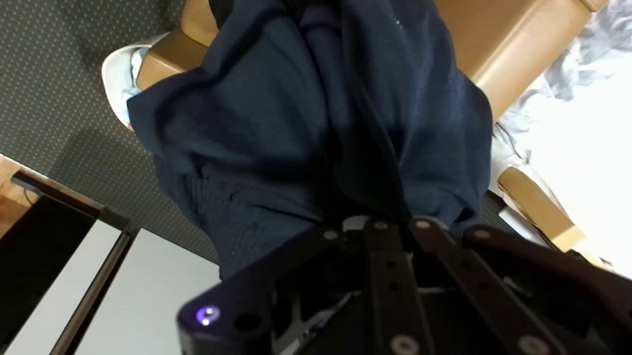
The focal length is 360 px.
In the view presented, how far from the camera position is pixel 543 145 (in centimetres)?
107.2

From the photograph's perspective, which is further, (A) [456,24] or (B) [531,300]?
(A) [456,24]

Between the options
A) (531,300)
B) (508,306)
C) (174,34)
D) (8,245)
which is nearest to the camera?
(508,306)

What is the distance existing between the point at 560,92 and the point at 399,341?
46.78 inches

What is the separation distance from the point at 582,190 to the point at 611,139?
0.169m

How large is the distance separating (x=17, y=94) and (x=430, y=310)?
1773 mm

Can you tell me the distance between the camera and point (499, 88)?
0.801 metres

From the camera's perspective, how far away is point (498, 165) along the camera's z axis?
3.541 feet

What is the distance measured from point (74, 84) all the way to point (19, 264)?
738 millimetres

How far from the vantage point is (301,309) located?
11.4cm

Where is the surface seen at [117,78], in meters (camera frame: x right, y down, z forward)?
(-0.641, -0.320, 1.156)

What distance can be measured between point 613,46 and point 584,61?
7.6cm

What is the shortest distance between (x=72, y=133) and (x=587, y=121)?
6.021ft

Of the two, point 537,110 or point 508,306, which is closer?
point 508,306

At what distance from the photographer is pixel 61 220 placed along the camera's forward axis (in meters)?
1.610

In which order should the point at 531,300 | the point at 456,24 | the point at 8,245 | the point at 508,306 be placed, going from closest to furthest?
the point at 508,306 → the point at 531,300 → the point at 456,24 → the point at 8,245

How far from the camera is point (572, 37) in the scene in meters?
0.759

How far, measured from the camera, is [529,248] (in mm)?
115

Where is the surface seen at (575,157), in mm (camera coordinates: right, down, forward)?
(775, -63, 1095)

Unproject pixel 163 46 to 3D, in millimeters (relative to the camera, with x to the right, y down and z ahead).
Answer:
(-406, -346, 951)

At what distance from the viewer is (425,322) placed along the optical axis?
0.075m

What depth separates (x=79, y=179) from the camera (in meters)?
1.591

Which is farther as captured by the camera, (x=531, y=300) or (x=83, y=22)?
(x=83, y=22)
